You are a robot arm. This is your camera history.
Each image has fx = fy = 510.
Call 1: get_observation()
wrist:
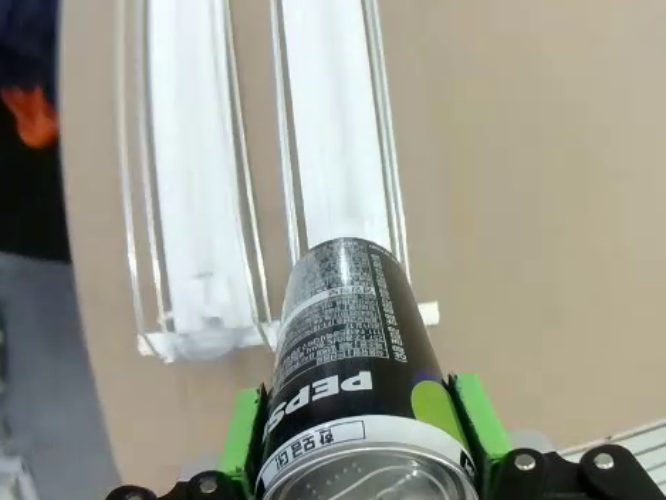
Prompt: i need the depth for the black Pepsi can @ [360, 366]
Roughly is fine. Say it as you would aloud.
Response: Thirteen centimetres

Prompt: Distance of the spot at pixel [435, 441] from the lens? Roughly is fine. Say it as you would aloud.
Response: Eleven centimetres

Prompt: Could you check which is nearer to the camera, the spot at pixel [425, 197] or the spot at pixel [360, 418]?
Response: The spot at pixel [360, 418]

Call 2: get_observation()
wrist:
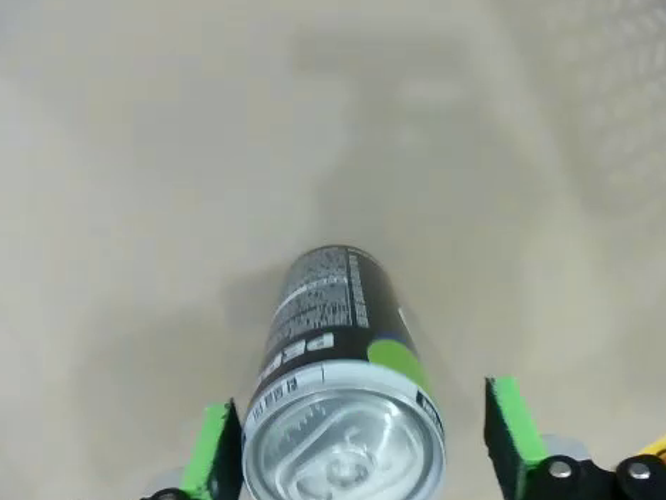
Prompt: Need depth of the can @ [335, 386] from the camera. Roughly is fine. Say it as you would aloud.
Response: Twelve centimetres

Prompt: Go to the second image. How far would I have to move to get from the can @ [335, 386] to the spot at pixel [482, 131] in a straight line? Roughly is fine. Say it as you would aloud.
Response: Seventeen centimetres

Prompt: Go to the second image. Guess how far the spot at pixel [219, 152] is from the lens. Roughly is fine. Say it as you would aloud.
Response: Twenty-four centimetres

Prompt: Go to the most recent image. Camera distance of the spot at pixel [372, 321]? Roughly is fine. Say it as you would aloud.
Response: Fifteen centimetres

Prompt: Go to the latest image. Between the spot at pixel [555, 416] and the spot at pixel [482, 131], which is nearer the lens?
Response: The spot at pixel [482, 131]

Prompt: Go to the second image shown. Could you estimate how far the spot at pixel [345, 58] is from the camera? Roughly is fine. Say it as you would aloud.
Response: Twenty-three centimetres

